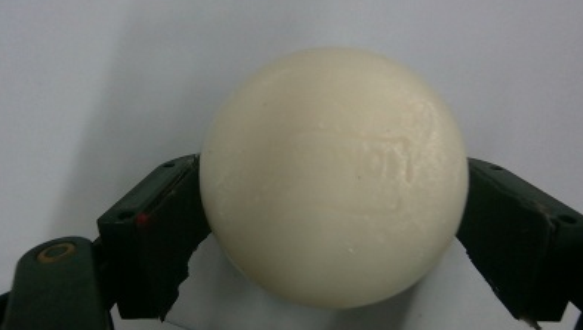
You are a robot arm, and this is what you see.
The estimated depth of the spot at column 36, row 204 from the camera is 4.8 inches.
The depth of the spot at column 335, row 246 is 3.0 inches.
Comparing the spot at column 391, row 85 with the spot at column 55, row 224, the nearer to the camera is the spot at column 391, row 85.
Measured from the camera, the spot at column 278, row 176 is 2.9 inches away.
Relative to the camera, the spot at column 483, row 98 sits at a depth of 4.4 inches.
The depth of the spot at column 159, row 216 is 2.7 inches.
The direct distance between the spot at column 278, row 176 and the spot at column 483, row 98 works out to 3.3 inches.
